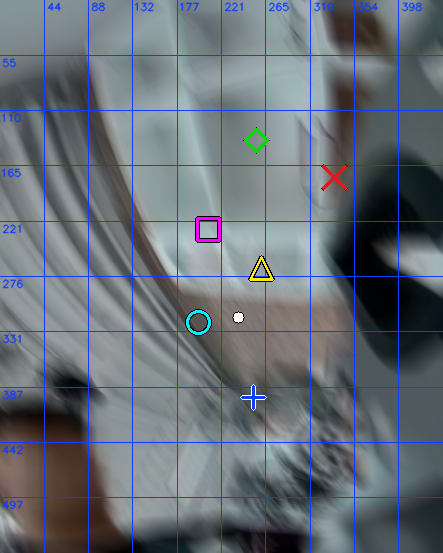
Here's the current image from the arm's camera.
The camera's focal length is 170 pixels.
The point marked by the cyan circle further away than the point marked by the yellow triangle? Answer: Yes
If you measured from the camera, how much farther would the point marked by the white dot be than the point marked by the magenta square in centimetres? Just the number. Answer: 95.8
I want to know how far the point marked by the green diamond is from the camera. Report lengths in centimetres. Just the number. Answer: 48.2
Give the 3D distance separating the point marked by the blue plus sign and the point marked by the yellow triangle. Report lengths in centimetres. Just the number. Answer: 305.5
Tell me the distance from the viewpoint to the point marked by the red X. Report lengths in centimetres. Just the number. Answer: 52.4
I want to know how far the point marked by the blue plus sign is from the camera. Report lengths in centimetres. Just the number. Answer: 275.8
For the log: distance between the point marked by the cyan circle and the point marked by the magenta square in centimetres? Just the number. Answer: 147.7
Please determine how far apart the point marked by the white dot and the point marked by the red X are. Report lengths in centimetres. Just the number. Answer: 125.3
